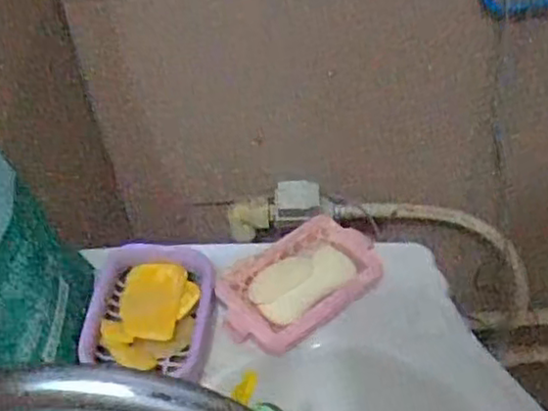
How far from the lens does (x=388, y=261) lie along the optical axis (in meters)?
0.585

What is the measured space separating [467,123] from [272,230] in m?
0.260

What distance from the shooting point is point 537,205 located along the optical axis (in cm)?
83.4

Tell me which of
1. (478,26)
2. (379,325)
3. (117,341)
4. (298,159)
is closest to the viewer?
(117,341)

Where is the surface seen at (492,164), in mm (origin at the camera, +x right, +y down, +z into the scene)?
(255, -45, 811)

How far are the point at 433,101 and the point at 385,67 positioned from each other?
0.239 feet

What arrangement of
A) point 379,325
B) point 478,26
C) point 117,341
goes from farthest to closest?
point 478,26, point 379,325, point 117,341

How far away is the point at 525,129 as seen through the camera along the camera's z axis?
78.6 cm

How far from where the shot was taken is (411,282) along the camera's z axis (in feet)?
1.871

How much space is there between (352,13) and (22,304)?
0.406 meters

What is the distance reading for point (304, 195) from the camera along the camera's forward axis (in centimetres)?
81.2

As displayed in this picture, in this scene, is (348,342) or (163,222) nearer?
(348,342)

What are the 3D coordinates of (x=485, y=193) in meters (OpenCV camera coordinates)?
(0.254, -0.013, 0.829)

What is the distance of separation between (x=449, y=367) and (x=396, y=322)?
55 mm

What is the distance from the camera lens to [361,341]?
55.8cm

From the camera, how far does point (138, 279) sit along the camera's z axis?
1.796ft

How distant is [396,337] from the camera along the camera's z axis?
556 mm

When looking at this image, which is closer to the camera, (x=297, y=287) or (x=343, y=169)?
(x=297, y=287)

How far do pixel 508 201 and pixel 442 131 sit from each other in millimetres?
130

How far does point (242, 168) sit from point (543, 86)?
13.32 inches

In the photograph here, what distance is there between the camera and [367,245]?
59.7cm

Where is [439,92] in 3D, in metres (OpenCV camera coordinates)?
(0.176, -0.117, 0.747)

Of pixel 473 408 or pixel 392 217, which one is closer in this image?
pixel 473 408
